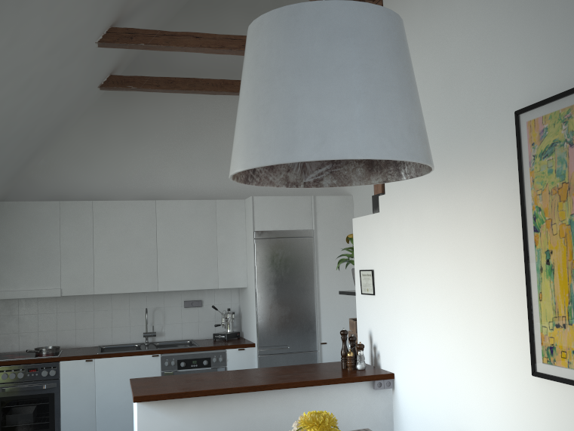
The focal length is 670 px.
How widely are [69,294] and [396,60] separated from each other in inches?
201

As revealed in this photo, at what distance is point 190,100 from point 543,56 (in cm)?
502

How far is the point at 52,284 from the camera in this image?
6388 mm

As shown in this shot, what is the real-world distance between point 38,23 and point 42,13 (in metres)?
0.09

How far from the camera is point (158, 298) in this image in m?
7.07

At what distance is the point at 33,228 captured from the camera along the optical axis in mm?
6390

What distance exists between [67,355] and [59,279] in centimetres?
72

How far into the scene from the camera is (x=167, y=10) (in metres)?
6.87

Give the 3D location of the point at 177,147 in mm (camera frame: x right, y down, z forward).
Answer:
(-1178, -731, 7264)

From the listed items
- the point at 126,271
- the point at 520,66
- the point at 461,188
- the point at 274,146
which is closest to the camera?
the point at 274,146

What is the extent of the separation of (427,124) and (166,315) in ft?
13.5

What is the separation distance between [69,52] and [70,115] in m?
1.65

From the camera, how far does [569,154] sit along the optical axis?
265 cm

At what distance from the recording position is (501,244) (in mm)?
3177

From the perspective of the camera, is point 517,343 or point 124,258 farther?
point 124,258

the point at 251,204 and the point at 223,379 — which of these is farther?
the point at 251,204

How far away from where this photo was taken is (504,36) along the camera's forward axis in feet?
10.3

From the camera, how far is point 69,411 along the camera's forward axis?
607cm

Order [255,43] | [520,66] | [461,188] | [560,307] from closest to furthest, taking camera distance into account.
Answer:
[255,43], [560,307], [520,66], [461,188]

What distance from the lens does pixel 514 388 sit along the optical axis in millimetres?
3087

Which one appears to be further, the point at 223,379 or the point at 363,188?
the point at 363,188

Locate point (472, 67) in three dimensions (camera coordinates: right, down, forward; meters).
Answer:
(0.95, -0.76, 3.41)

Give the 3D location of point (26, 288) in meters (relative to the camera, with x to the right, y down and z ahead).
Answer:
(-2.44, 0.69, 6.33)
